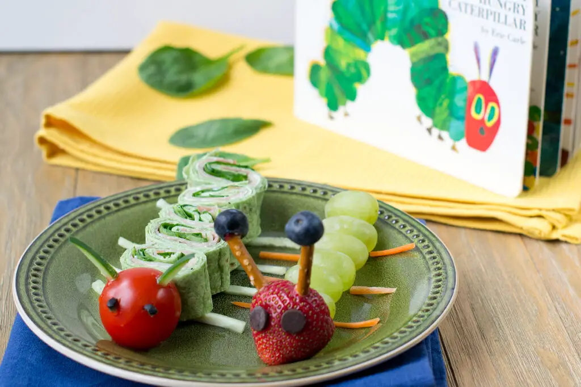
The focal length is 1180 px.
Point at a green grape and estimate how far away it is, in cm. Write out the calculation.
Position in the image: (319, 281)
Endpoints: (288, 269), (342, 289)
Apparent size = √((342 - 288)² + (289 - 269)²) = 58 px
Physical size ≈ 2.3 cm
Depth = focal length × physical size / apparent size = 1180 × 2.3 / 58 = 46.8 cm
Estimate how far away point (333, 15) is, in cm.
63.4
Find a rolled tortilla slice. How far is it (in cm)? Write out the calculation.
Position in the image: (183, 281)
Endpoints: (134, 247), (212, 303)
Apparent size = √((212 - 134)² + (303 - 247)²) = 96 px
Physical size ≈ 3.8 cm
Depth = focal length × physical size / apparent size = 1180 × 3.8 / 96 = 46.7 cm
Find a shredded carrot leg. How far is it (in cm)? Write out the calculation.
Position in the image: (336, 323)
Endpoints: (232, 302), (376, 324)
Apparent size = √((376 - 232)² + (324 - 302)²) = 146 px
Physical size ≈ 5.8 cm
Depth = focal length × physical size / apparent size = 1180 × 5.8 / 146 = 46.9 cm
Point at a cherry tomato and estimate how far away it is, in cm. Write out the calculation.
Position in the image: (139, 308)
Endpoints: (104, 286), (173, 329)
Apparent size = √((173 - 104)² + (329 - 286)²) = 81 px
Physical size ≈ 3.0 cm
Depth = focal length × physical size / apparent size = 1180 × 3.0 / 81 = 43.7 cm
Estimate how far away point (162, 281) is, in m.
0.44
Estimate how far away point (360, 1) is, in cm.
61.1
